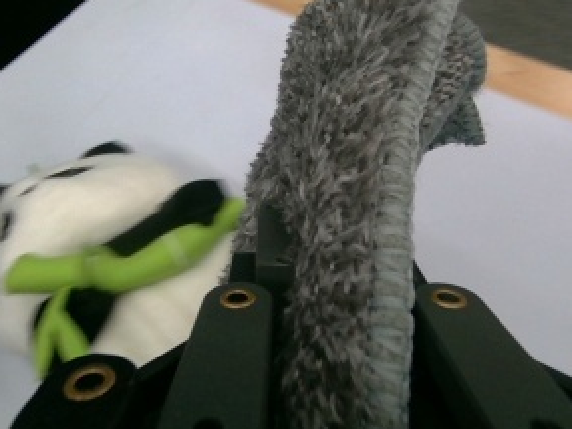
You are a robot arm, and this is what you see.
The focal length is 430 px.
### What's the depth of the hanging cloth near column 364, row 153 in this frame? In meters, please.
0.078 meters

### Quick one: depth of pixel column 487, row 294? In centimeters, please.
27.2 centimeters

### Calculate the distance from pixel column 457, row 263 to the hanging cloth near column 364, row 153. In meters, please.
0.233 meters

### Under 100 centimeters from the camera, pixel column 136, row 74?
yes

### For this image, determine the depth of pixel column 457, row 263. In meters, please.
0.285 meters

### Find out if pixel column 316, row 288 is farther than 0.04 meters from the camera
yes

